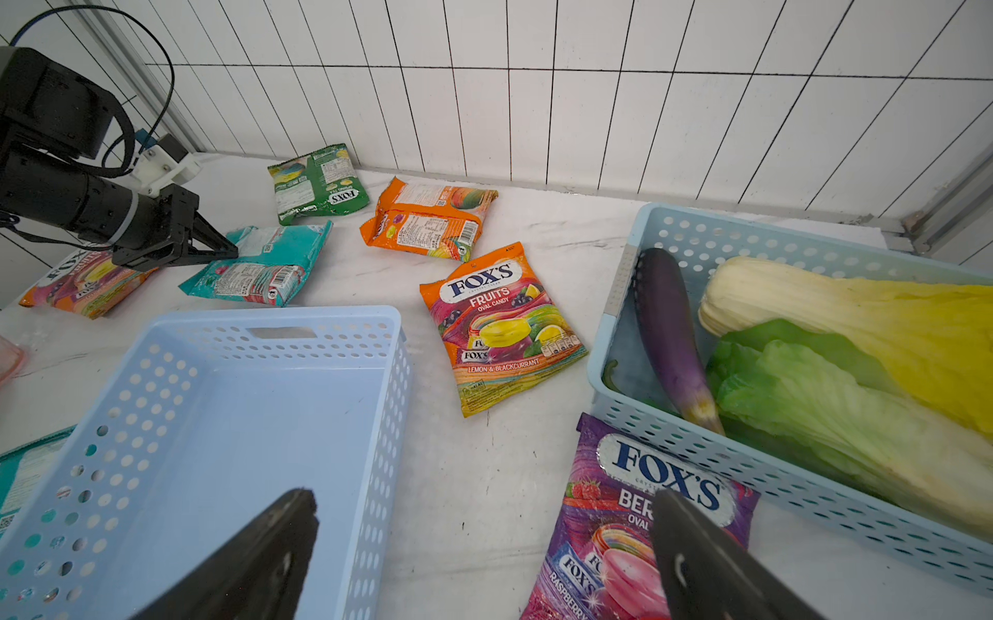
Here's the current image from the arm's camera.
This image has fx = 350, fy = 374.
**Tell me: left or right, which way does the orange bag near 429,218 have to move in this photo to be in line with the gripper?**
Right.

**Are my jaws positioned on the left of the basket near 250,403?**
No.

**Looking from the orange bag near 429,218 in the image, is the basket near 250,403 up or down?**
Down.

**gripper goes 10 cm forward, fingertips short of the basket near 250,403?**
Yes.

